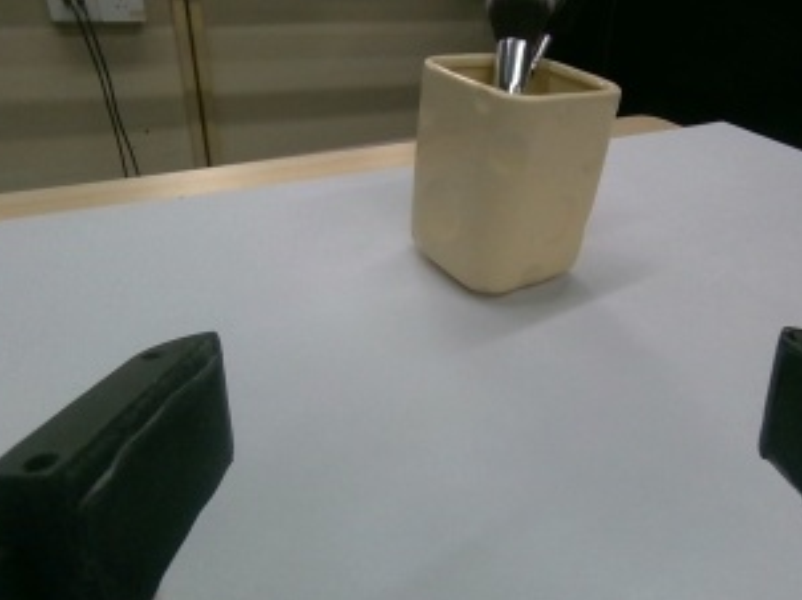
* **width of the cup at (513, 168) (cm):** 9.5
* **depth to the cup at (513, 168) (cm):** 26.6
